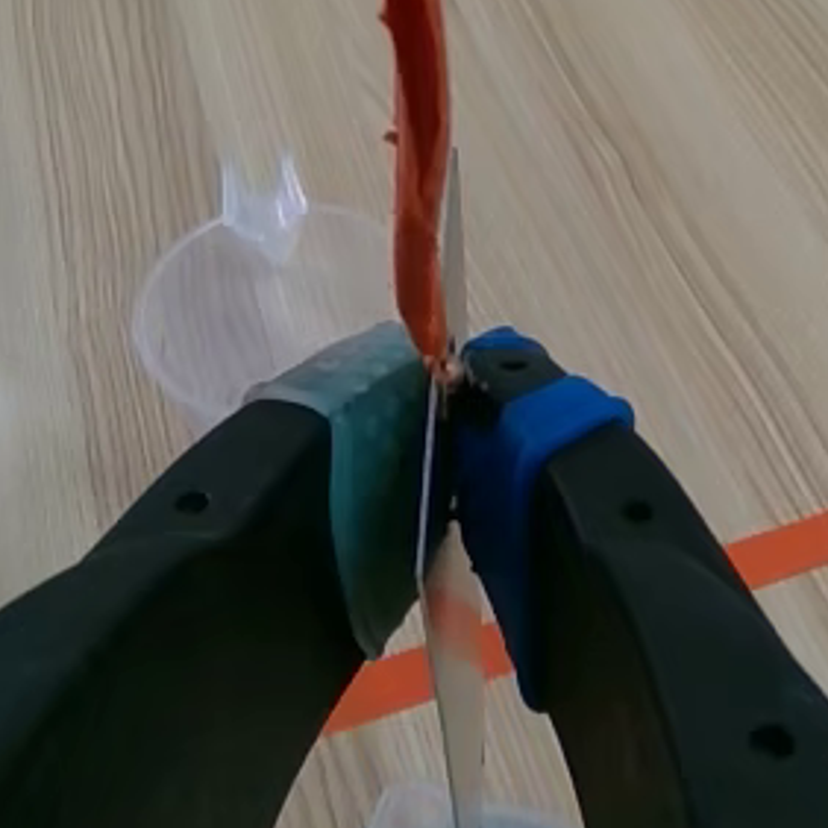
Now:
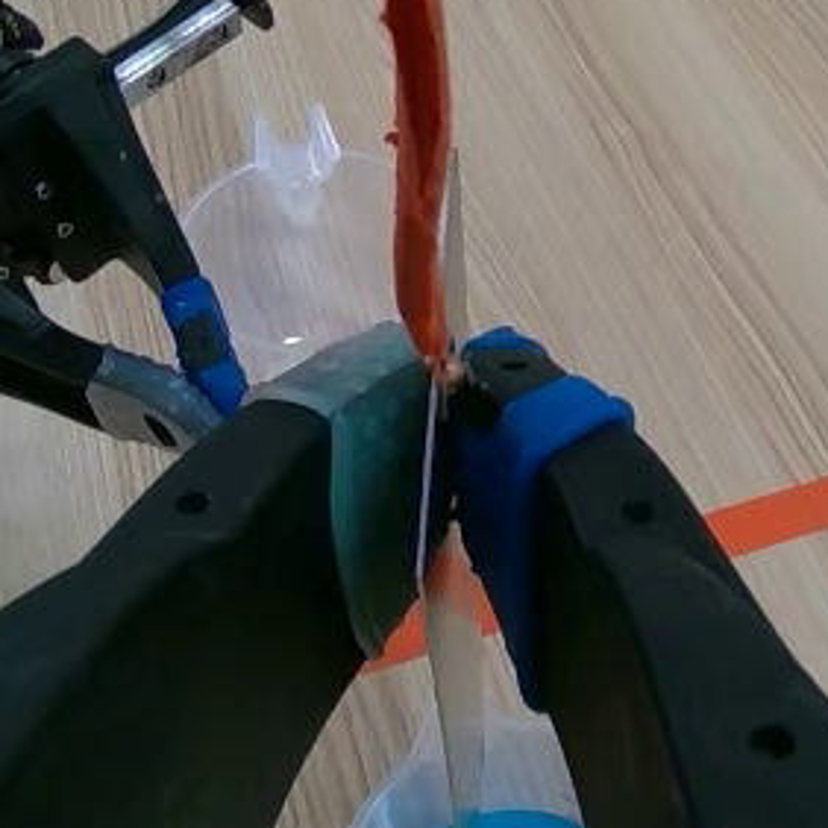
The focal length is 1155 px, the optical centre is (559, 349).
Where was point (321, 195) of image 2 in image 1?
[298, 237]
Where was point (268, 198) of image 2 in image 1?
[242, 245]
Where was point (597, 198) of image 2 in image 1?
[580, 225]
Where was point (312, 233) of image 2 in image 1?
[291, 271]
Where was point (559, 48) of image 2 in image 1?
[543, 67]
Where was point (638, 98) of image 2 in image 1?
[623, 118]
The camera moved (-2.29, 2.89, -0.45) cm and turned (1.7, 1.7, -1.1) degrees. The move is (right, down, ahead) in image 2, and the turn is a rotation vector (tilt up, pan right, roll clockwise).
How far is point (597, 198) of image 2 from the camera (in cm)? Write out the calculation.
Same point in image 1: (580, 225)
Lens distortion: small
Corrected for the turn = (580, 225) rotated by (-1.7, -1.7, 1.1) degrees = (548, 260)
Disparity in y = 260 − 198 = 62 px
Pixels from centre = 260 − 349 = -89 px
Depth = (focal length × move down − pixels from centre × move ahead) ÷ disparity = (1155 × 2.89 − (-89) × (-0.45)) ÷ 62 = (3337.95 − 40.05) ÷ 62 = 3297.9 ÷ 62 = 53.2 cm
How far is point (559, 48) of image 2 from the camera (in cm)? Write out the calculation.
Same point in image 1: (543, 67)
Lens distortion: small
Corrected for the turn = (543, 67) rotated by (-1.7, -1.7, 1.1) degrees = (514, 102)
Disparity in y = 102 − 48 = 54 px
Pixels from centre = 102 − 349 = -247 px
Depth = (focal length × move down − pixels from centre × move ahead) ÷ disparity = (1155 × 2.89 − (-247) × (-0.45)) ÷ 54 = (3337.95 − 111.15) ÷ 54 = 3226.8 ÷ 54 = 59.8 cm
